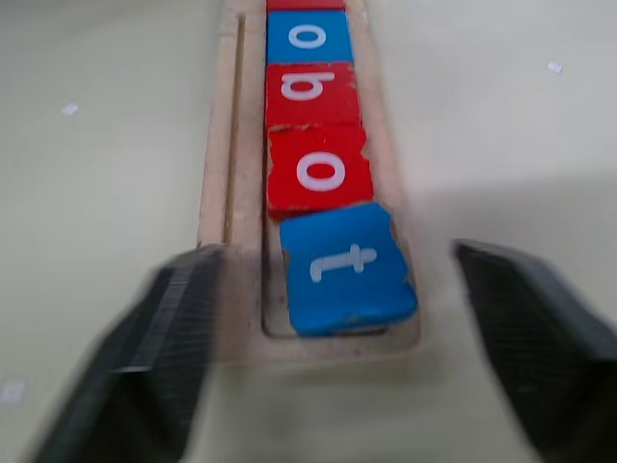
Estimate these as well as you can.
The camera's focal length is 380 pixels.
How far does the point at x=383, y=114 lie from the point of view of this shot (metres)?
0.133 metres.

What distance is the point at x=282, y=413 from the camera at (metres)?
0.091 metres.

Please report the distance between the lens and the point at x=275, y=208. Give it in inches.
4.1 inches.

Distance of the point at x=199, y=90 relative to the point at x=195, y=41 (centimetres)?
2.8 centimetres.

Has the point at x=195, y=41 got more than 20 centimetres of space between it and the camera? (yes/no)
No.

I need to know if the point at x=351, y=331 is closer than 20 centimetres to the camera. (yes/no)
Yes.

